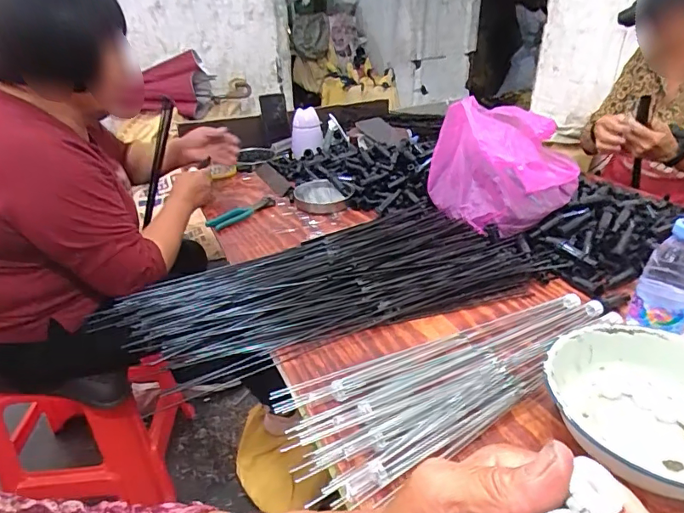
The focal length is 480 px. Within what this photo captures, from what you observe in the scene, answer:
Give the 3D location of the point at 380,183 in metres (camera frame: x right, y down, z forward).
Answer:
(0.083, -0.160, 1.035)

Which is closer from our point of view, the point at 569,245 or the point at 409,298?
the point at 409,298

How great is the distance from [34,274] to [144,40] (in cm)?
147.7

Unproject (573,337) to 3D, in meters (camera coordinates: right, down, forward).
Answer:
(0.267, 0.093, 0.547)

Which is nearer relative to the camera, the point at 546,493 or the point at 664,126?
the point at 546,493

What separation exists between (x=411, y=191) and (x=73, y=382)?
791 mm

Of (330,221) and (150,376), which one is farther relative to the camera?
(150,376)

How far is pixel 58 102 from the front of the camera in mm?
1085

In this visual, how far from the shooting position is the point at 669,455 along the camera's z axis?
1.547 ft

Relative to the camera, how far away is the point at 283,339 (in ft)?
2.108

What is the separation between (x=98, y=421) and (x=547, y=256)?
0.972 m

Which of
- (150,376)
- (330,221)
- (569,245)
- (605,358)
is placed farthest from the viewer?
(150,376)

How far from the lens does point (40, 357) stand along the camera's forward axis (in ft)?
2.789

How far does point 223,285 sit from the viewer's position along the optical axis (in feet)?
2.349

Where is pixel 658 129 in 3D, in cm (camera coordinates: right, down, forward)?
(71.6, -28.8, 107.6)

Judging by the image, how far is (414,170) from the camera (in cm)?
100.9

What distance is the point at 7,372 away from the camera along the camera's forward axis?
0.877 metres

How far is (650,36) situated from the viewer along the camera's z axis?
4.042 ft

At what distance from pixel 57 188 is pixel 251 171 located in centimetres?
53.2

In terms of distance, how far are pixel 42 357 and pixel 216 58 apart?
1692 mm

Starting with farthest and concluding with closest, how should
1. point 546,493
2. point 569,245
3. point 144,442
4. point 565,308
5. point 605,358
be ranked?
point 144,442 → point 569,245 → point 565,308 → point 605,358 → point 546,493

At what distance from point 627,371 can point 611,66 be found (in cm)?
170.0

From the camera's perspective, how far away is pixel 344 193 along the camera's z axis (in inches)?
39.43
